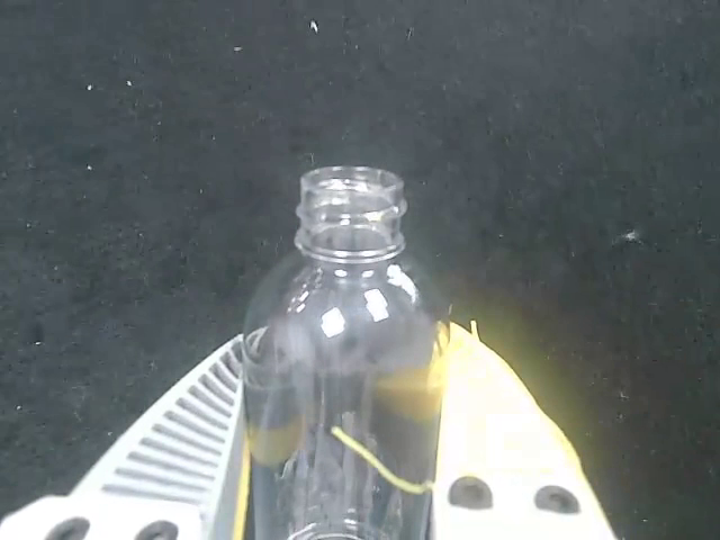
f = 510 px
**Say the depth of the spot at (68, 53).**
9.4 inches

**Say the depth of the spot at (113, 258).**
8.1 inches

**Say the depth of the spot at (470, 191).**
9.9 inches

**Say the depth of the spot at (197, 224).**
8.6 inches

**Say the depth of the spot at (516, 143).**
10.6 inches

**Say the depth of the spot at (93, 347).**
7.6 inches

